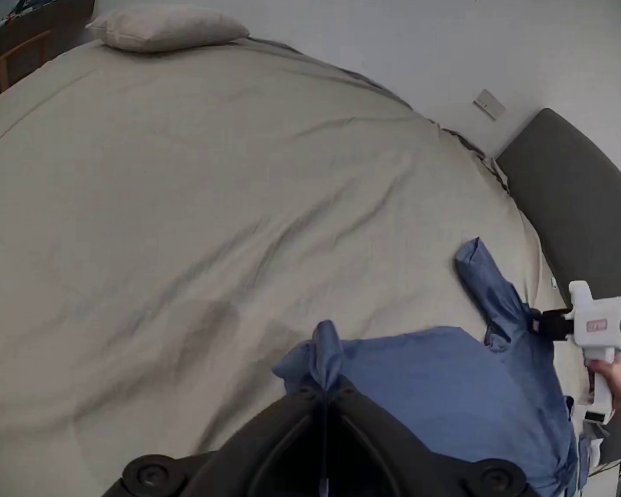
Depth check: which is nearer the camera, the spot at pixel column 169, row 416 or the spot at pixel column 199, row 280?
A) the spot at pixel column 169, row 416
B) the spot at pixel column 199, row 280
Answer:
A)
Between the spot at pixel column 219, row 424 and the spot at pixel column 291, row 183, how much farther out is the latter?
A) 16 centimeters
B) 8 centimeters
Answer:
A)
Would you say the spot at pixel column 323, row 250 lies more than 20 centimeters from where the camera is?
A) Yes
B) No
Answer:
A)
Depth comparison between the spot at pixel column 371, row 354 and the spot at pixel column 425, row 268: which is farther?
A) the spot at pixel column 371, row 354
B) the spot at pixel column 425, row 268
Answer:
B)
